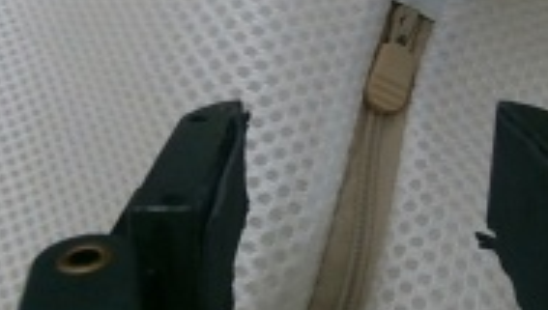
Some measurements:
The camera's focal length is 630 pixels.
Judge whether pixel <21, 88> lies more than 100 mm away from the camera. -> Yes
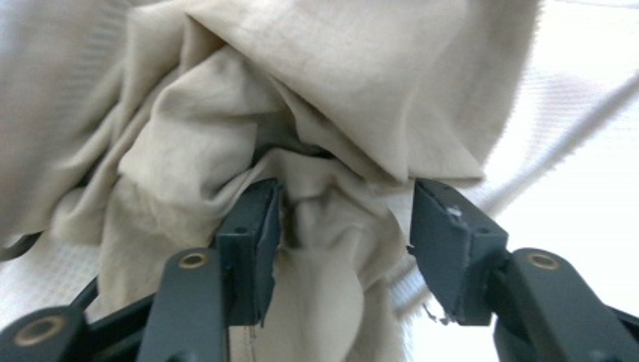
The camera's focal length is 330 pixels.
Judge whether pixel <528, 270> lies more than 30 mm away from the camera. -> Yes
